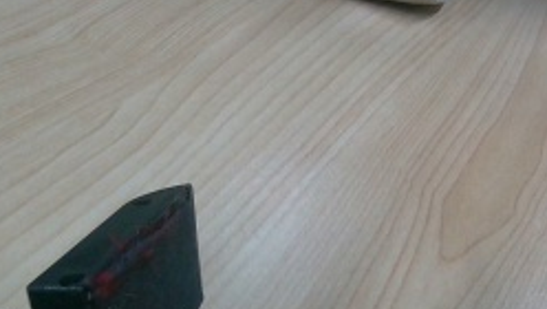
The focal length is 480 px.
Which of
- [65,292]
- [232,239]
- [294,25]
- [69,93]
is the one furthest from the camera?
[294,25]

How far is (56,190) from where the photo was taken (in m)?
0.16

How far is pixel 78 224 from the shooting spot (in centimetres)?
15.5

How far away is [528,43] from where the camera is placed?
22.1 centimetres

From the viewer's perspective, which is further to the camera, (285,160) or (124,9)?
(124,9)

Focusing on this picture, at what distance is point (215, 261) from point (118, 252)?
2.82 inches

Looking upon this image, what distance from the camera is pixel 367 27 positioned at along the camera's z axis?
0.23 meters

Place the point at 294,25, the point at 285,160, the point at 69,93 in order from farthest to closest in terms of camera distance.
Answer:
1. the point at 294,25
2. the point at 69,93
3. the point at 285,160

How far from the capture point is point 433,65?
0.21 meters

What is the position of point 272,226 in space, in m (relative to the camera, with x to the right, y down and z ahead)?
(0.000, 0.023, 0.151)

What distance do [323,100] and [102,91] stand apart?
85 mm

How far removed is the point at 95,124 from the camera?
0.610ft

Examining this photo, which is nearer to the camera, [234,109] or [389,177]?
[389,177]

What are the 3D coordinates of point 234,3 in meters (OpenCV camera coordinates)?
(-0.017, -0.073, 0.245)

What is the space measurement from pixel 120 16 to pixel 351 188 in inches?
5.58

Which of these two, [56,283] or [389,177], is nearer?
[56,283]

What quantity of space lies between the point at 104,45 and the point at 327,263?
0.14 metres

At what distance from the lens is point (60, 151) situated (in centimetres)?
17.7

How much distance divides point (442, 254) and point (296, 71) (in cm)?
10.2

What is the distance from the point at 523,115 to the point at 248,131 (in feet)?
0.36

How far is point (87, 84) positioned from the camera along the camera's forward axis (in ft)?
0.66

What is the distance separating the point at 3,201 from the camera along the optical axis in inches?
6.37

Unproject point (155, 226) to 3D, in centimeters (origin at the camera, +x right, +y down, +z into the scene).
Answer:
(-1.9, 1.2, 8.2)
